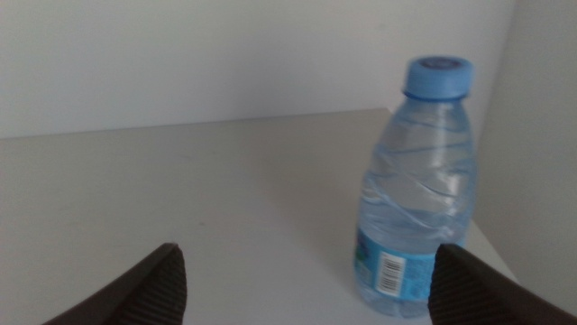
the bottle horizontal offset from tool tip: 6.5cm to the right
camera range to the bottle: 23.0cm
